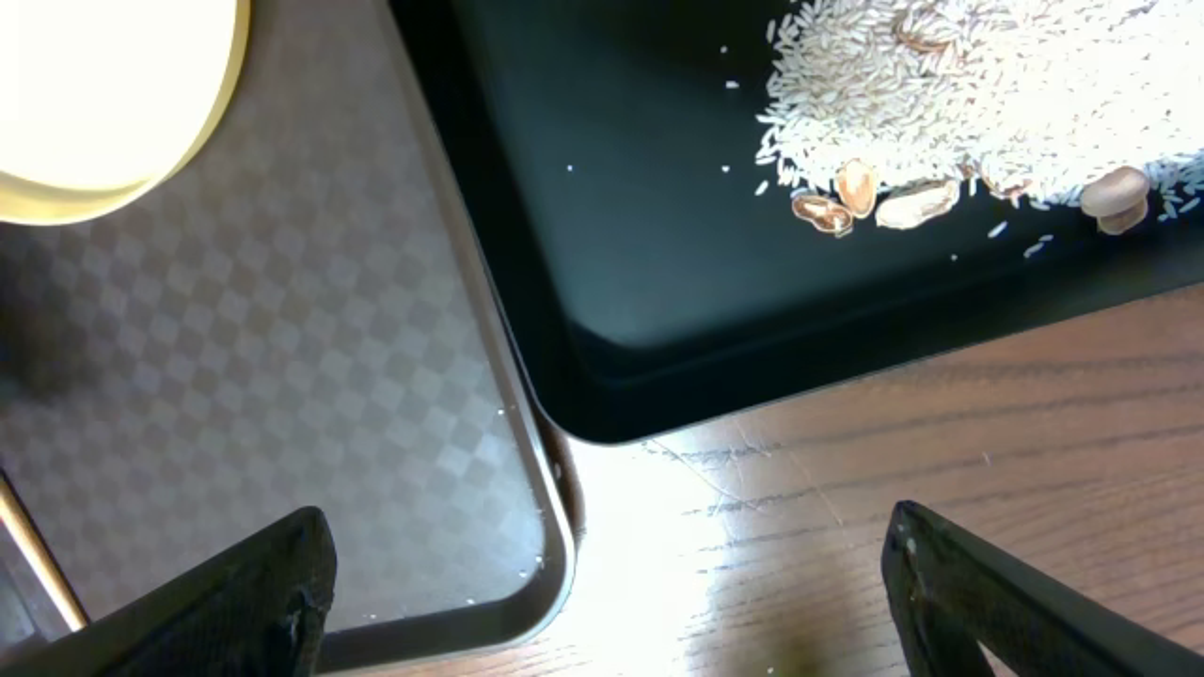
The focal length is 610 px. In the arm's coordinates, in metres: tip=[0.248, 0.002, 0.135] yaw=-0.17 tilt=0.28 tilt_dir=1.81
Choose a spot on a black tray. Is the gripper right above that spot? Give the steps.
Black tray: pixel (697, 309)
Going straight down, the gripper lands at: (640, 360)
Error right in the picture ~ 0.021 m
Error up in the picture ~ 0.021 m
Picture right, in the arm's axes = (cos(yaw), sin(yaw)) = (cos(-0.17), sin(-0.17)) = (0.986, -0.169)
Picture up, in the arm's axes = (-sin(yaw), cos(yaw)) = (0.169, 0.986)
Move = error right * picture right + error up * picture up = 0.021 * (0.986, -0.169) + 0.021 * (0.169, 0.986) = (0.024, 0.017) m
Target = tip + move = (0.248, 0.002) + (0.024, 0.017) = (0.272, 0.019) m
Distance to move = sqrt(0.024**2 + 0.017**2) = 0.029 m
Lined up (within 0.02 m)? 0.029 >= 0.02, so no
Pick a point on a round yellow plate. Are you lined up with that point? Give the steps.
Round yellow plate: pixel (119, 66)
Going straight down, the gripper lands at: (640, 360)
Error right in the picture ~ -0.205 m
Error up in the picture ~ 0.112 m
Picture right, in the arm's axes = (cos(yaw), sin(yaw)) = (cos(-0.17), sin(-0.17)) = (0.986, -0.169)
Picture up, in the arm's axes = (-sin(yaw), cos(yaw)) = (0.169, 0.986)
Move = error right * picture right + error up * picture up = -0.205 * (0.986, -0.169) + 0.112 * (0.169, 0.986) = (-0.183, 0.145) m
Target = tip + move = (0.248, 0.002) + (-0.183, 0.145) = (0.065, 0.147) m
Distance to move = sqrt((-0.183)**2 + 0.145**2) = 0.233 m
Lined up (within 0.02 m)? 0.233 >= 0.02, so no
